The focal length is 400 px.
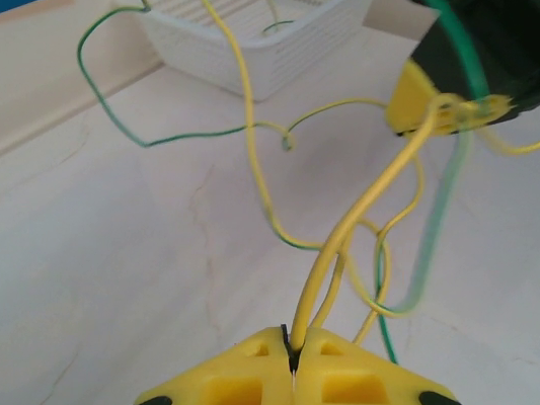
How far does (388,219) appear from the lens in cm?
38.5

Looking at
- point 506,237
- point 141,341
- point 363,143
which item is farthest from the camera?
point 363,143

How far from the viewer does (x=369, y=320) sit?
0.31 metres

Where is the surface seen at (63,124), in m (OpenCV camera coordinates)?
(-0.263, -0.100, 0.518)

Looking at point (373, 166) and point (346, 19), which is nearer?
point (373, 166)

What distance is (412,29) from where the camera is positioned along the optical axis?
669 millimetres

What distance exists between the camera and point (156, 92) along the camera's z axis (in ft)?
1.84

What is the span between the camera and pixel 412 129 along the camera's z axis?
226 mm

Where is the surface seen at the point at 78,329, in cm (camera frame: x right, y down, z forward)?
(-15.4, 10.3, 32.6)

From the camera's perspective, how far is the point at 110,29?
557mm

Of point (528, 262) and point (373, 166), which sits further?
point (373, 166)

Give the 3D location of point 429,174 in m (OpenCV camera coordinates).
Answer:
(0.173, -0.030, 0.424)

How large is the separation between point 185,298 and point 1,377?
0.470 feet

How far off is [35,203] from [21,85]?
168 millimetres

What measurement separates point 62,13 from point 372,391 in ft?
1.87

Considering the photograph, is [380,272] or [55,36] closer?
[380,272]

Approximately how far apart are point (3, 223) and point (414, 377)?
0.45m

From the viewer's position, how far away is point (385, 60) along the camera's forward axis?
594 millimetres

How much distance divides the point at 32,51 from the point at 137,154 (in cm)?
18.2

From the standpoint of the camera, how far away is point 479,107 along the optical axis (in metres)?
0.21

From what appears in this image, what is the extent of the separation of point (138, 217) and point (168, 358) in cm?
15.5

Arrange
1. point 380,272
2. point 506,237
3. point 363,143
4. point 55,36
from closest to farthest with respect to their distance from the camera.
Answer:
1. point 380,272
2. point 506,237
3. point 363,143
4. point 55,36

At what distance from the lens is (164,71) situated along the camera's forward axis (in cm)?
59.8
